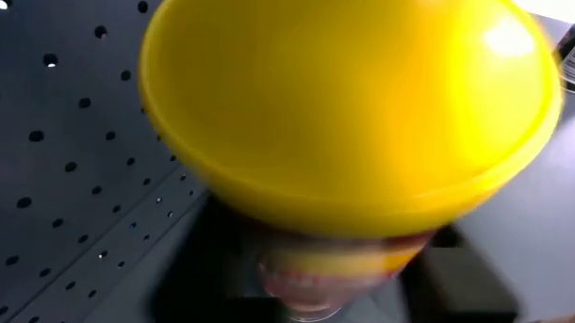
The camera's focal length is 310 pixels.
Judging by depth only, is point [139, 199] nearer to the viewer than point [57, 11]? (yes/no)
=> no
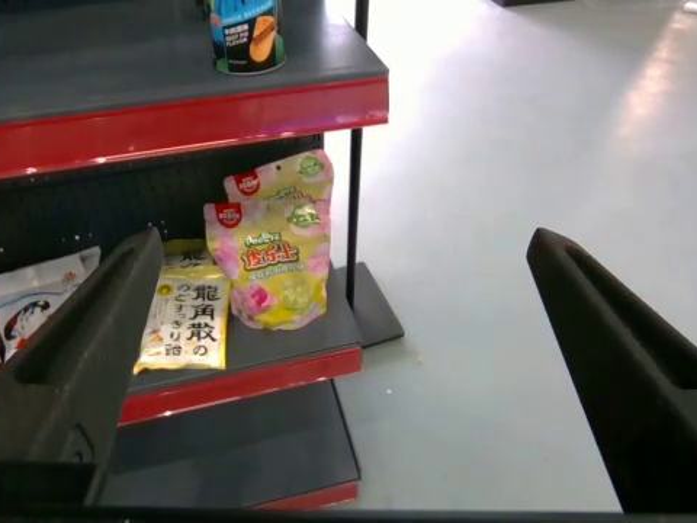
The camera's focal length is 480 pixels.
Judging by depth only, is point [410, 345] nearer to the viewer than point [426, 202]? (yes/no)
=> yes
